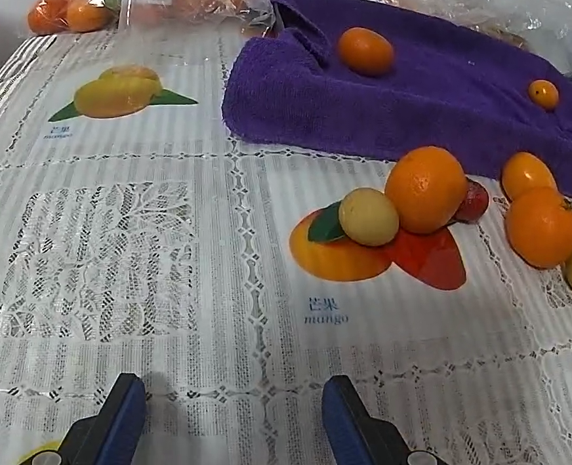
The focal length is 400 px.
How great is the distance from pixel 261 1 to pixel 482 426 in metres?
0.316

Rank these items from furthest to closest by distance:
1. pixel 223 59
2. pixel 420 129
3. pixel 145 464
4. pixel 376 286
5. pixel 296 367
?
pixel 223 59 > pixel 420 129 > pixel 376 286 > pixel 296 367 > pixel 145 464

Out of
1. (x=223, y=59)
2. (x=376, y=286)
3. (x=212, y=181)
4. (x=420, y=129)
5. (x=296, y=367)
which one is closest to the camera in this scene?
(x=296, y=367)

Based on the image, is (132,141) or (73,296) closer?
(73,296)

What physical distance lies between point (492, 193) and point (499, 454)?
15.1 centimetres

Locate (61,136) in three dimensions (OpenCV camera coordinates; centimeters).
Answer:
(-12.0, -5.6, 19.3)

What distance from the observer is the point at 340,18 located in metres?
0.335

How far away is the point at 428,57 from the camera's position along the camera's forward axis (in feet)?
1.117

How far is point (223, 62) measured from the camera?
268 millimetres

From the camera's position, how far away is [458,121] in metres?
0.202

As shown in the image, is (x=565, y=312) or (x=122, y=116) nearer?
(x=565, y=312)

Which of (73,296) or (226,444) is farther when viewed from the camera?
(73,296)

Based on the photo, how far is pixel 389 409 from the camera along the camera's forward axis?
0.404ft

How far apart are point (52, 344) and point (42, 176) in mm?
94

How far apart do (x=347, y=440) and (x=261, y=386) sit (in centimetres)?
4.3

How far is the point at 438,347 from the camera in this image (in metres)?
0.142

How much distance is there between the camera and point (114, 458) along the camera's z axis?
0.073 meters

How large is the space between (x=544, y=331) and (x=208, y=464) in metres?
0.156

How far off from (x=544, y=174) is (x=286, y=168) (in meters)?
0.148

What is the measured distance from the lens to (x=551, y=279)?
0.181 m

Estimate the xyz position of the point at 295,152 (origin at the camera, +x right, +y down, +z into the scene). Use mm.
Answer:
(5, -41, 205)

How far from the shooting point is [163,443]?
103 mm

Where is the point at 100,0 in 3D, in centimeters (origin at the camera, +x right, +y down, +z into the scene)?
(-15.1, -20.9, 28.2)
